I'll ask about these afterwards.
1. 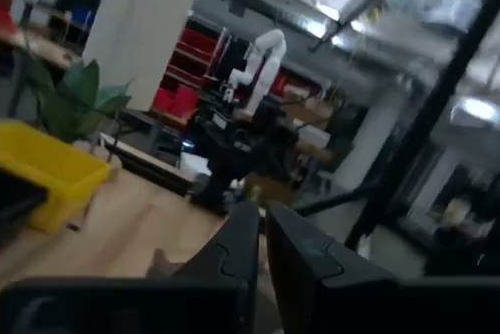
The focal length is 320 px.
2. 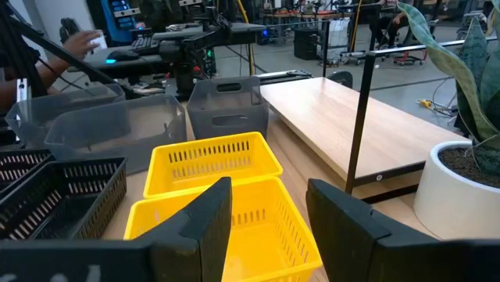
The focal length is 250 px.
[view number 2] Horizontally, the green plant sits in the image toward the right.
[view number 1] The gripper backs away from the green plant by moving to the right.
